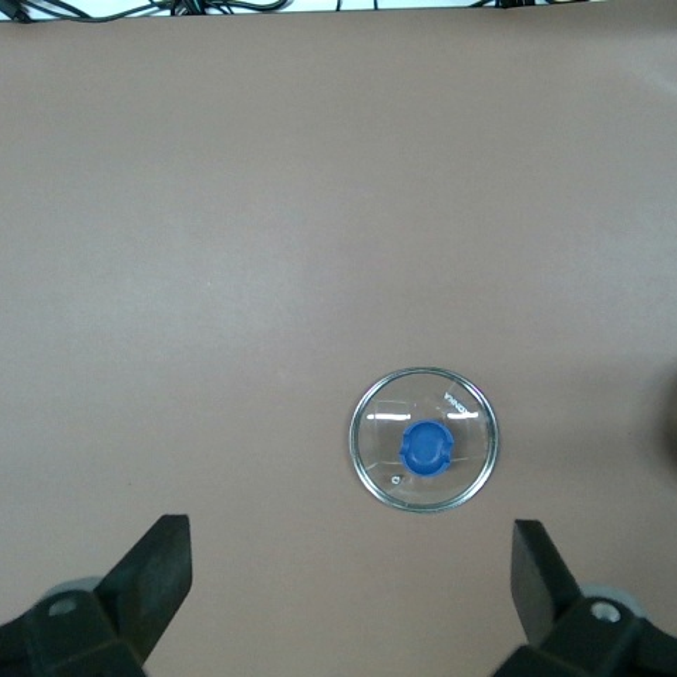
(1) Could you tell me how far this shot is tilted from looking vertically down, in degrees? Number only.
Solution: 6
